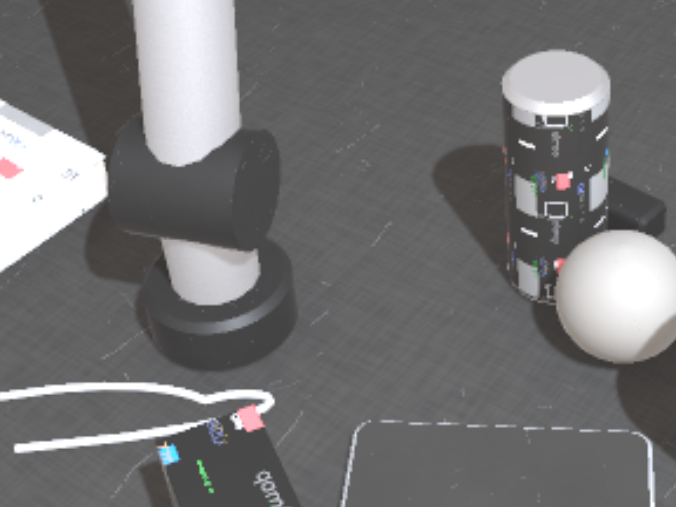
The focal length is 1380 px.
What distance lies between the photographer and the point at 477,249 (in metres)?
0.78

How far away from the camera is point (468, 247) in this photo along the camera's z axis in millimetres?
787

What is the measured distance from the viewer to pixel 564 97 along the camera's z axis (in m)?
0.66

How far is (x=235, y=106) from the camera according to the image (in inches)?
26.43

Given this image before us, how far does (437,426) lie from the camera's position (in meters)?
0.68

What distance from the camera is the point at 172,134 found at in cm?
66.0

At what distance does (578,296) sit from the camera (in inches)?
26.65

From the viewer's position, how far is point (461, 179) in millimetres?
832
